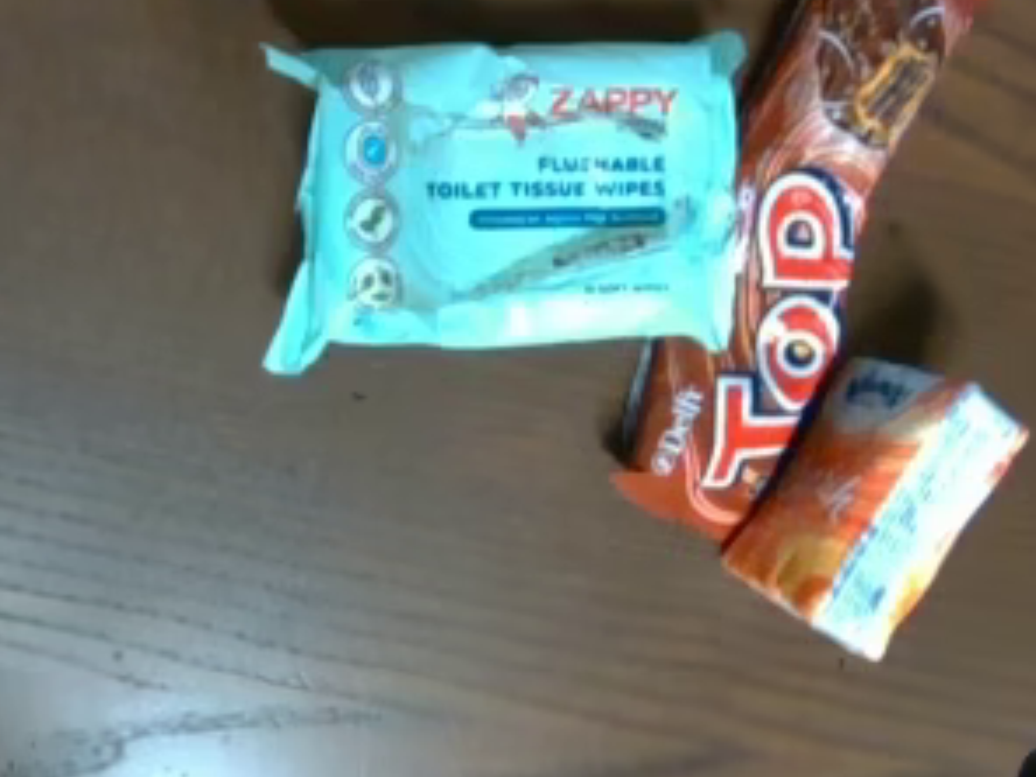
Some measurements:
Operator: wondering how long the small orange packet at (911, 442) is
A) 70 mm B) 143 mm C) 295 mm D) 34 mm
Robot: A
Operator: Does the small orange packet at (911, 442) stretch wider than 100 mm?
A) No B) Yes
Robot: A
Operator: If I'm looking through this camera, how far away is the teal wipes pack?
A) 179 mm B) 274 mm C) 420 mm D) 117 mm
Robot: B
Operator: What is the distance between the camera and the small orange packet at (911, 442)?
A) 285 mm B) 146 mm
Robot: A
